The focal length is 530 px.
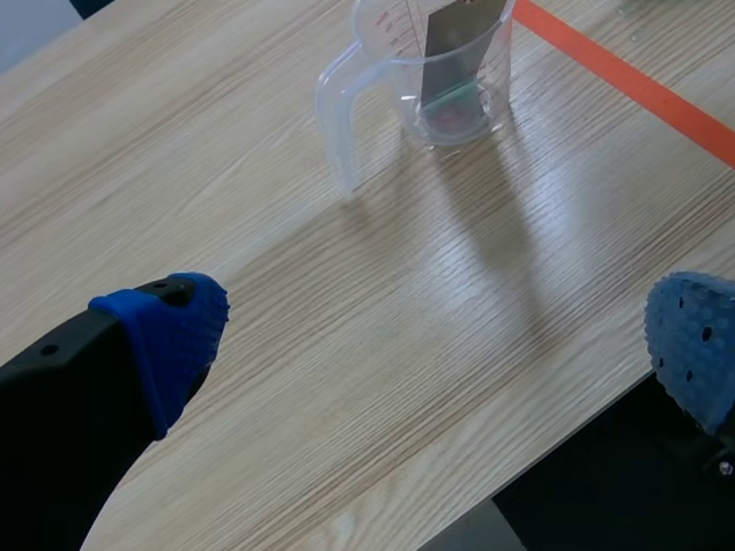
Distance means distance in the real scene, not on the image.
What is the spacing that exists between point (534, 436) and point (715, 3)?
1.008 ft

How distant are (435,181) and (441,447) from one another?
0.164 metres

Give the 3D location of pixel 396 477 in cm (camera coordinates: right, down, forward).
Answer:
(1.5, 10.2, 26.6)

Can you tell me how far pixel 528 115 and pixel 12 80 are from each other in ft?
1.674

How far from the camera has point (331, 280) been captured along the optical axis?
0.329 meters

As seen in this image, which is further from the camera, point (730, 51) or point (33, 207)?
point (33, 207)

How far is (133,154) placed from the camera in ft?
1.441

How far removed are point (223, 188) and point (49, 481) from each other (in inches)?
13.28

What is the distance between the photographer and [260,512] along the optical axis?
0.280 m

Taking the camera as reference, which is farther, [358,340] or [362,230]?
[362,230]

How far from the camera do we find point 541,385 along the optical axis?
26.4cm

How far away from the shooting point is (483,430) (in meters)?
0.263

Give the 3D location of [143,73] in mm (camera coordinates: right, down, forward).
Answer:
(-201, -182, 485)

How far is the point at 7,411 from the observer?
0.067 m

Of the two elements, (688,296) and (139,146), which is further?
(139,146)

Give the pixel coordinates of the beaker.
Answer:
[453,69]

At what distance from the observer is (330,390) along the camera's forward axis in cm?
29.8

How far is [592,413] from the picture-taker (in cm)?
25.1
